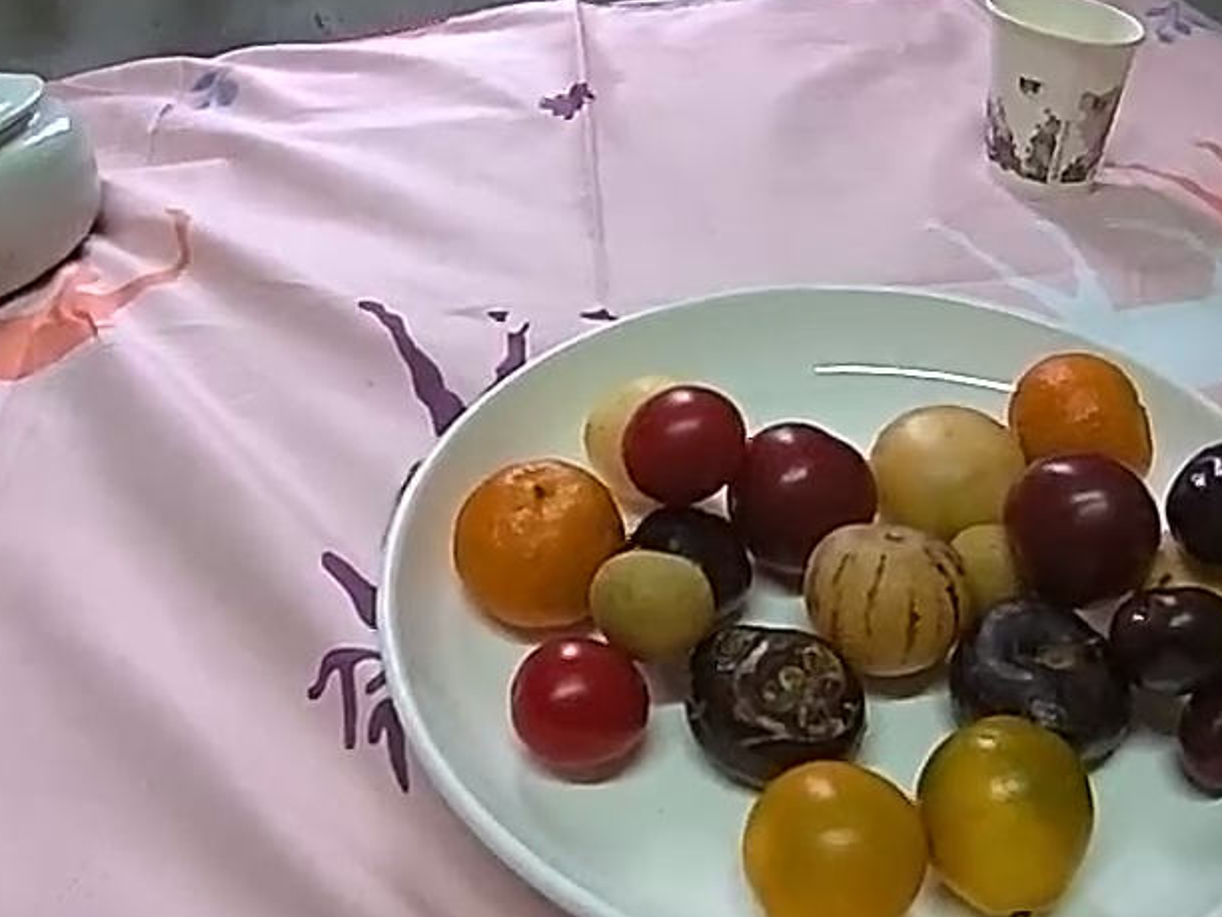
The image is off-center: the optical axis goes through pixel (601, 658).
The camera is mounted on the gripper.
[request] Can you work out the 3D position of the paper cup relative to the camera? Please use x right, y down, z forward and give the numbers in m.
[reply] (0.192, -0.212, 0.467)
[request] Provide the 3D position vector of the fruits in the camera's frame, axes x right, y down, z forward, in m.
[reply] (0.063, 0.003, 0.283)
